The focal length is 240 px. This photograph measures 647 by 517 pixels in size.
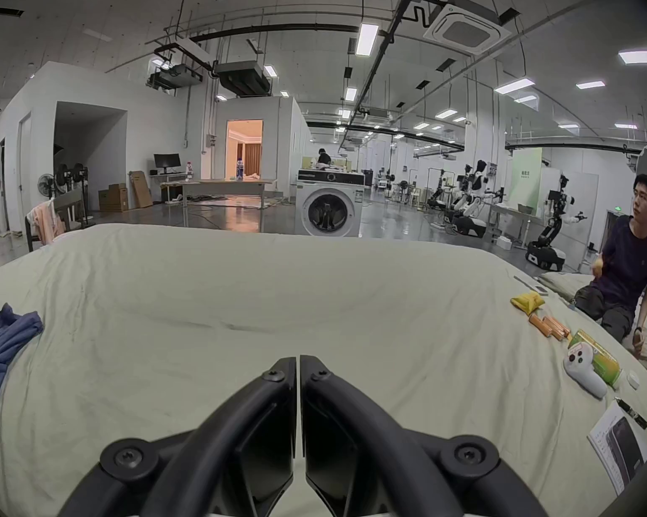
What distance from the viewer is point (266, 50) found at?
5548mm

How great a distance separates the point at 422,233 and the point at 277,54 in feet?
24.661

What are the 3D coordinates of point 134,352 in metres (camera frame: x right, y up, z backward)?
(-0.272, -0.141, -0.258)

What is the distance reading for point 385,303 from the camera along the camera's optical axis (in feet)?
1.596

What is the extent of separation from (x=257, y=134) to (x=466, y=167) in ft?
19.490

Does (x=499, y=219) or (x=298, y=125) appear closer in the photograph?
(x=499, y=219)

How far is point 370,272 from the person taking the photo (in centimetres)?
63.7

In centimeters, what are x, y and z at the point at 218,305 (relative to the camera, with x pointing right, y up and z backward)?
(-19.4, -8.9, -41.0)

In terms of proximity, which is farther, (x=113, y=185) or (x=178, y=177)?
(x=178, y=177)

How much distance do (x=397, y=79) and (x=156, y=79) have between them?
315.54 inches

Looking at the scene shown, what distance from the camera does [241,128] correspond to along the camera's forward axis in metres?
6.338

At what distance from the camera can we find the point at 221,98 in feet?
18.332

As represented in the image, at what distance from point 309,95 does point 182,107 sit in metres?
4.560

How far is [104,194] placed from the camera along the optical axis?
3.753 meters

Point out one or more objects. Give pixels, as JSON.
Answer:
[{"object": "printed sheet", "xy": [603, 435]}, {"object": "white controller", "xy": [584, 372]}]

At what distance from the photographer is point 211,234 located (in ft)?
2.745

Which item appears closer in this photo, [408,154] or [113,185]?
[113,185]

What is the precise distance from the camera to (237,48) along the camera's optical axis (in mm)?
5302
